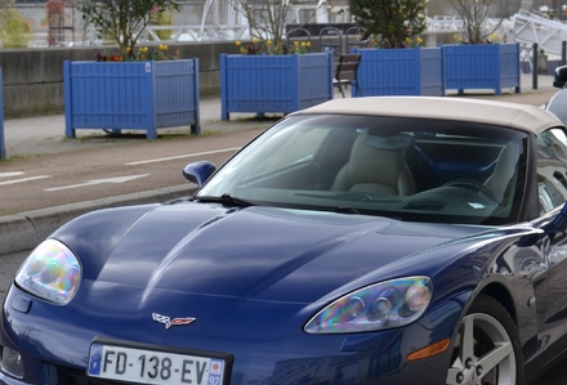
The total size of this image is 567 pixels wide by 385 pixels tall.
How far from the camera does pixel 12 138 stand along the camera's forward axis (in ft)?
55.4

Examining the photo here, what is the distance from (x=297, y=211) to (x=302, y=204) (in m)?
0.17

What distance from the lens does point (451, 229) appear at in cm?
491

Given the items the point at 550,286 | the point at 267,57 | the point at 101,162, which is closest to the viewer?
the point at 550,286

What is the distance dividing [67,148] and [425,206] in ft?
35.9

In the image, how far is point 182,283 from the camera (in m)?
4.44

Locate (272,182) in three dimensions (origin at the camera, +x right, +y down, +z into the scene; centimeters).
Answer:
(-5, -4, 558)

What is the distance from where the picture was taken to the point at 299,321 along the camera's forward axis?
4.18 m

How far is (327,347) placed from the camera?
411 centimetres

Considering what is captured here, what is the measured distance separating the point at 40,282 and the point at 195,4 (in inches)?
2446

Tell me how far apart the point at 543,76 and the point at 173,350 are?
34.0 metres

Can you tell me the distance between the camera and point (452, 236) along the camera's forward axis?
15.7 feet

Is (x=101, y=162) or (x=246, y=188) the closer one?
(x=246, y=188)

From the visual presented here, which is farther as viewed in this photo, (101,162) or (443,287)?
(101,162)

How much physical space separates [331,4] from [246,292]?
159 ft

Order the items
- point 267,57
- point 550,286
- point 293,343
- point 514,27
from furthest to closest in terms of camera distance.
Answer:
point 514,27 → point 267,57 → point 550,286 → point 293,343

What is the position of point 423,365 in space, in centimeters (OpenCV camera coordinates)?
(45, 55, 418)

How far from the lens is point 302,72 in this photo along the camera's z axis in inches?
775

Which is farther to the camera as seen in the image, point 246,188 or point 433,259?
point 246,188

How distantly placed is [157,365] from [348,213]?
1311 millimetres

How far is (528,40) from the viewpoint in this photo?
58419 mm

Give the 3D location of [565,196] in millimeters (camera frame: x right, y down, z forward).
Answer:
(1237, 17, 5709)

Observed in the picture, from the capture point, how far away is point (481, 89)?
89.7 feet
